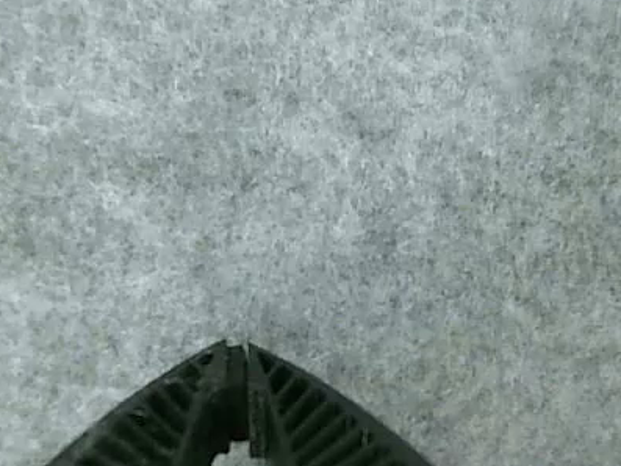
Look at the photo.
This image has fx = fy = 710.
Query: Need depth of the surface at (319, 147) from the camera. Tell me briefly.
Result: Depth: 13.5 cm.
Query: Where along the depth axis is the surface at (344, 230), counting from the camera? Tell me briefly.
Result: Around 13.4 cm.
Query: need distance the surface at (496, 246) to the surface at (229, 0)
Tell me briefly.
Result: Approximately 6.9 cm.
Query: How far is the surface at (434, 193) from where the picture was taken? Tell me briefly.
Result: Roughly 13.6 cm.
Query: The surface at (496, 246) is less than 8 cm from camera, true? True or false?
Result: false
